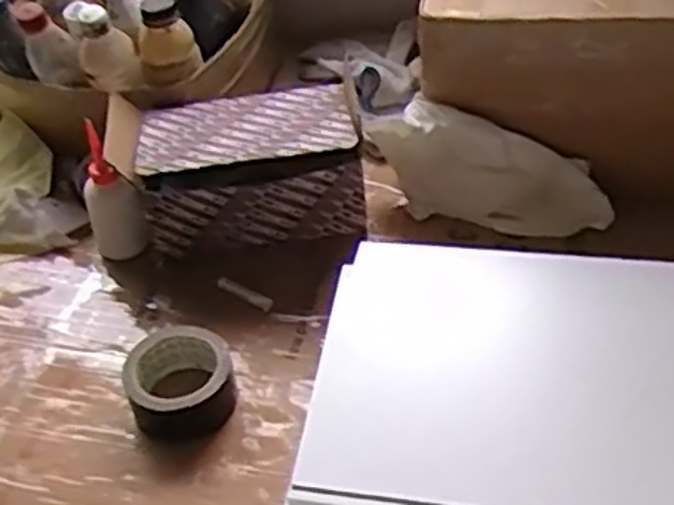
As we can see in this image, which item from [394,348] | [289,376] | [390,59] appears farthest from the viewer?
[390,59]

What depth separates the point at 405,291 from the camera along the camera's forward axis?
2.479ft

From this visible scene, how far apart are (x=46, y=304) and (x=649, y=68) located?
0.59 meters

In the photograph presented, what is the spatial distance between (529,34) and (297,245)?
12.34 inches

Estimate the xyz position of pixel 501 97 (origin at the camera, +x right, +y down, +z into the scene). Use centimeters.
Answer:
(15.6, -14.8, 82.6)

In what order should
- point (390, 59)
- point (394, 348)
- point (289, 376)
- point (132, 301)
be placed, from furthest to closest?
point (390, 59) → point (132, 301) → point (289, 376) → point (394, 348)

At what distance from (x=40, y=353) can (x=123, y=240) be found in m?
0.15

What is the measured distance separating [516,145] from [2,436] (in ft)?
1.81

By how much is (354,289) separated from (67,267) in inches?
11.68

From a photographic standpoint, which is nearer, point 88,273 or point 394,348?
point 394,348

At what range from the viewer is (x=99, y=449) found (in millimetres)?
729

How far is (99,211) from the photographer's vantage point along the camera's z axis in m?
0.85

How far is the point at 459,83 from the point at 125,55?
314 mm

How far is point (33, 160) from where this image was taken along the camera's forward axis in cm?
86.6

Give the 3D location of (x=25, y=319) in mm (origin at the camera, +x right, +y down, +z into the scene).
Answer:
(-288, 62, 809)

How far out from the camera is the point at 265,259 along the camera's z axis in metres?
0.92

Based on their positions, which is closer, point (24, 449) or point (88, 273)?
point (24, 449)

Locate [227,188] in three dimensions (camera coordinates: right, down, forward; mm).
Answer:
(-102, -59, 812)

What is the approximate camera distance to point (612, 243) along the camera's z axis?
0.89m

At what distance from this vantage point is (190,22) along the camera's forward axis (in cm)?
82.7

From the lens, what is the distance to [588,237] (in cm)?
89.3

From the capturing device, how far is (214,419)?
2.441 feet

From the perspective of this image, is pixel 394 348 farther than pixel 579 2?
No
